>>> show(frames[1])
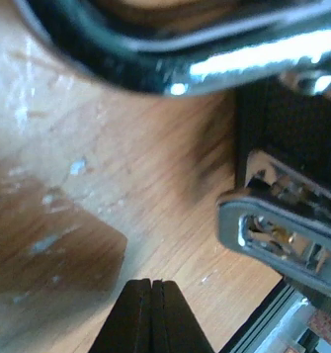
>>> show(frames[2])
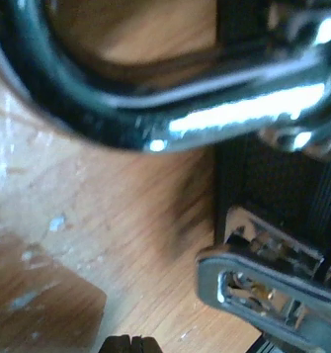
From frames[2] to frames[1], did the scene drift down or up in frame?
up
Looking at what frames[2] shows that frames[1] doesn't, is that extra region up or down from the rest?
up
